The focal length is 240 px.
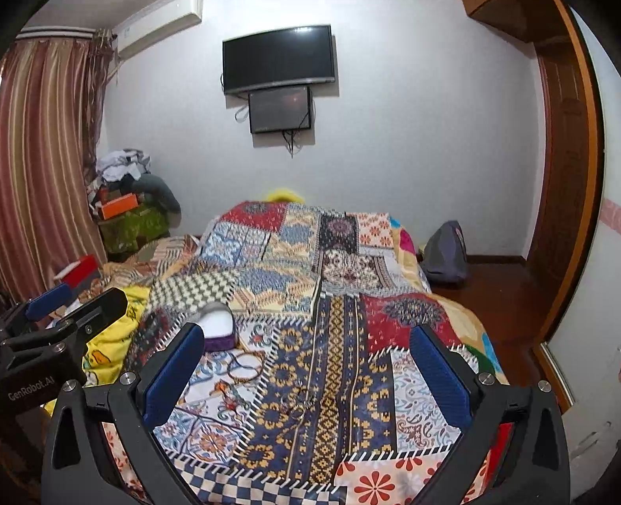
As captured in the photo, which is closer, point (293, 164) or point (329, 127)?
point (329, 127)

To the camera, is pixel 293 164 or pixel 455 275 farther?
pixel 293 164

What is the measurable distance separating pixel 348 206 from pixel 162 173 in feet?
4.85

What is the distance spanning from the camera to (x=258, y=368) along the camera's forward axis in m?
0.33

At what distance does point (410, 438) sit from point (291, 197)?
158.3 centimetres

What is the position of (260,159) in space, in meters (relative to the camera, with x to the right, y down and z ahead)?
(-0.335, -0.633, 1.542)

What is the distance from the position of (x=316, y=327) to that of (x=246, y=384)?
0.501 feet

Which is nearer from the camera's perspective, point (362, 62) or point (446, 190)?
point (362, 62)

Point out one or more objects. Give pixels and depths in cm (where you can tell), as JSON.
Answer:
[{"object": "grey bag", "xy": [446, 254], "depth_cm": 140.1}, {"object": "wooden door", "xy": [565, 163]}]

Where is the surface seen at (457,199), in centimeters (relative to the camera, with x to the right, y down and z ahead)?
(106.5, -38.5, 149.9)

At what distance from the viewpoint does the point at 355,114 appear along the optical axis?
4.421 feet

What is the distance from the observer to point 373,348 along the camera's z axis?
0.33 m

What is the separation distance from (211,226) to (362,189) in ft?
3.46

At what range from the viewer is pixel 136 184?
135.1 centimetres

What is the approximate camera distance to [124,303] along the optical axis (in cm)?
11.4

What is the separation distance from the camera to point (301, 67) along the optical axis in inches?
46.45

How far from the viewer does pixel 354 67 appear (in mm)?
1200

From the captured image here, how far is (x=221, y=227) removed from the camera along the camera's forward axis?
83.7 cm
